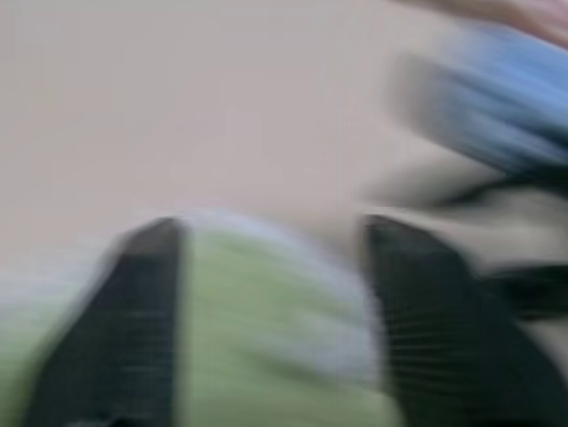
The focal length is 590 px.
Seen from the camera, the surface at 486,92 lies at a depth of 38 centimeters.
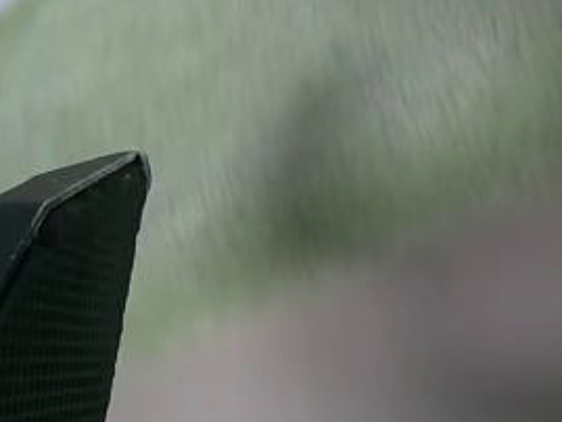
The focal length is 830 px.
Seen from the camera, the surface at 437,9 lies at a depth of 12 centimeters.
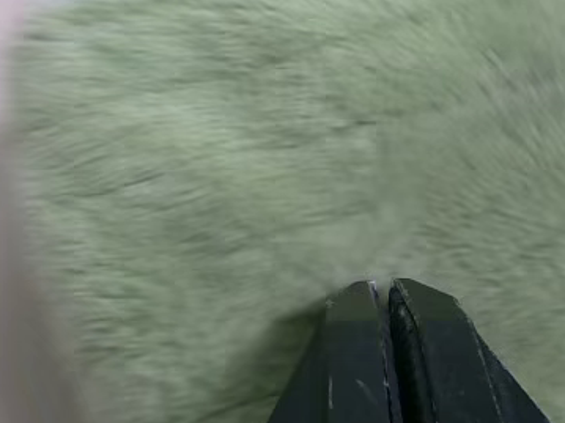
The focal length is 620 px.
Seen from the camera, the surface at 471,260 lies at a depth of 10 centimeters.
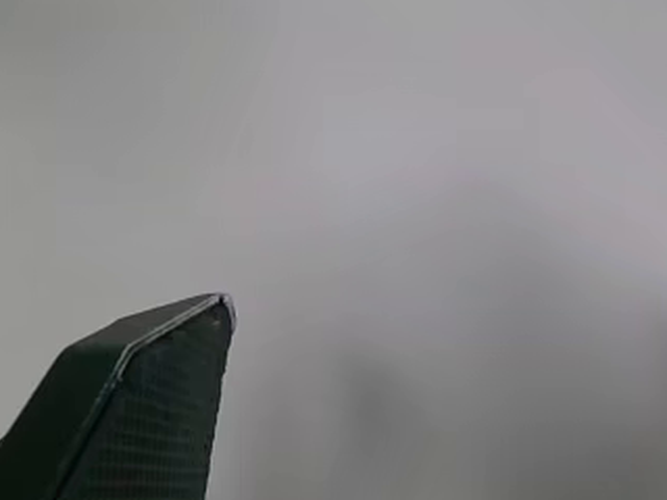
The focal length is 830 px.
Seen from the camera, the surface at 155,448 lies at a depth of 8 centimeters.
